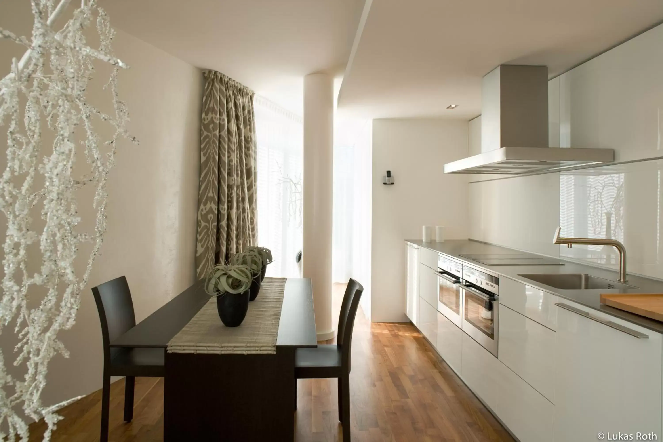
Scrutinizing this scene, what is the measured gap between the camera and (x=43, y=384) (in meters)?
0.71

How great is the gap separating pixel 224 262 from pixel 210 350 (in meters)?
2.59

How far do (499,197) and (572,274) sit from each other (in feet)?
5.61

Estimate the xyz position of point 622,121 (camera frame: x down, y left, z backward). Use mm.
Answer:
(-583, -1704, -2539)

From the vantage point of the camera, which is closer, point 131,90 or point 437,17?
point 437,17

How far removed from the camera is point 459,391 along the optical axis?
3.14 meters

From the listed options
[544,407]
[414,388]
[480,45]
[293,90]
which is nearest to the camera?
[544,407]

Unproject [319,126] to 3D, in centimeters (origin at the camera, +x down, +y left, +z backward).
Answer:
(-94, 12, -434)

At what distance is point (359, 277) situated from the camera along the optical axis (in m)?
6.42

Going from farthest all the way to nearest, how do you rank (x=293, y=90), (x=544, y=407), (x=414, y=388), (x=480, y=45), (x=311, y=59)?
1. (x=293, y=90)
2. (x=311, y=59)
3. (x=414, y=388)
4. (x=480, y=45)
5. (x=544, y=407)

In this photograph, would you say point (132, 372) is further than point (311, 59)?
No

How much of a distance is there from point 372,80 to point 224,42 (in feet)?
4.07

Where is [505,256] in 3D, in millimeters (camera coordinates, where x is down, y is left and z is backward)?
(278, -1380, -3445)

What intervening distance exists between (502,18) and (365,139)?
3.47 meters

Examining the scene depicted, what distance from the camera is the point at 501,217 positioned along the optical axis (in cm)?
414

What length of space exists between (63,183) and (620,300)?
192cm

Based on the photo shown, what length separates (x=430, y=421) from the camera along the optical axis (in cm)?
268

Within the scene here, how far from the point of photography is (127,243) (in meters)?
3.41

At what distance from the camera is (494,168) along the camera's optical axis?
11.2 ft

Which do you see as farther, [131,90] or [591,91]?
[131,90]

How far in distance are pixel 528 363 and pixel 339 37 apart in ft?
8.75

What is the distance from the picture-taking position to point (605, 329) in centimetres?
169

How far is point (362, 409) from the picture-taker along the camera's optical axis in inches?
112
